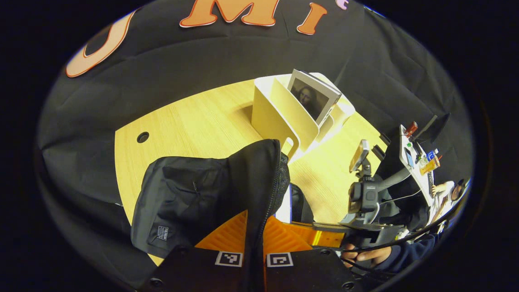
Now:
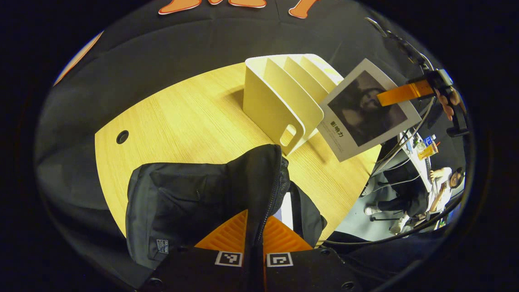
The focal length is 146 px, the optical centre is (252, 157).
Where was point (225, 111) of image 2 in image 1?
[236, 124]
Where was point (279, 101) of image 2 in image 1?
[280, 116]
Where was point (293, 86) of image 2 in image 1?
[294, 103]
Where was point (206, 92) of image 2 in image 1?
[221, 105]
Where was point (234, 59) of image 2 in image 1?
[246, 75]
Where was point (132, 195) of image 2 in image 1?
[146, 184]
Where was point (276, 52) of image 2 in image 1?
[285, 70]
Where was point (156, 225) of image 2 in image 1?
[161, 212]
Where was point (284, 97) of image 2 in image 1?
[287, 113]
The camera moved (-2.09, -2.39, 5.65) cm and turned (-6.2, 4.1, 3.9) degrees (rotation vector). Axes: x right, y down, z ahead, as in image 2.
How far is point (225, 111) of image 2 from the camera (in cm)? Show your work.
Same point in image 1: (236, 124)
Lens distortion: too large to triangulate
Depth ≈ 44.4 cm
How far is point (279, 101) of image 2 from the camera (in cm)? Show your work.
Same point in image 1: (280, 116)
Lens distortion: too large to triangulate
Depth ≈ 28.2 cm
